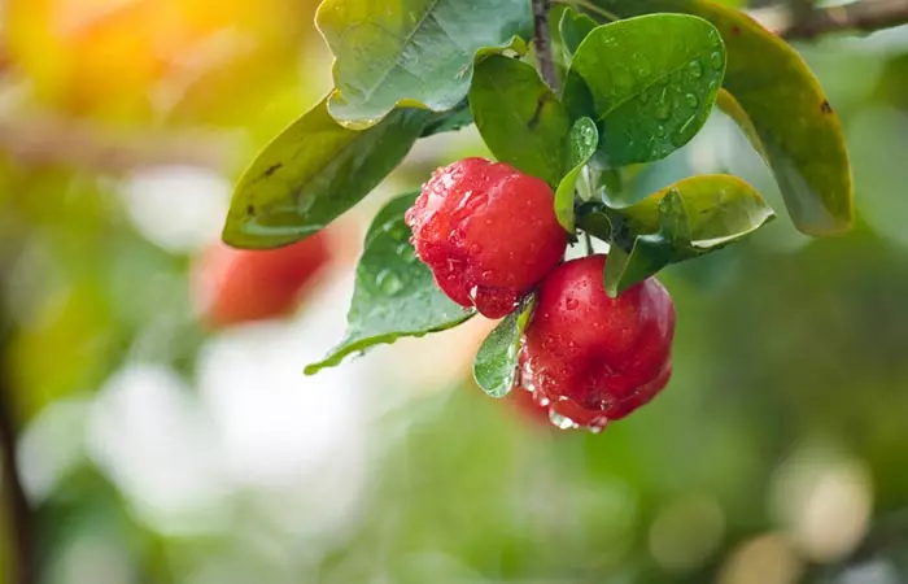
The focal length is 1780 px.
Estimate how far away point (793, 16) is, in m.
0.305
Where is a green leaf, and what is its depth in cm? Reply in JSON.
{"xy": [314, 175], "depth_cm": 25.8}
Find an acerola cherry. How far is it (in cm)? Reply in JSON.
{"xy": [596, 345], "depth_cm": 22.7}
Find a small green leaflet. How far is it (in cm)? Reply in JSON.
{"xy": [680, 226], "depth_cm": 22.4}
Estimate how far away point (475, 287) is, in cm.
22.8
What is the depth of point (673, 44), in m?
0.230
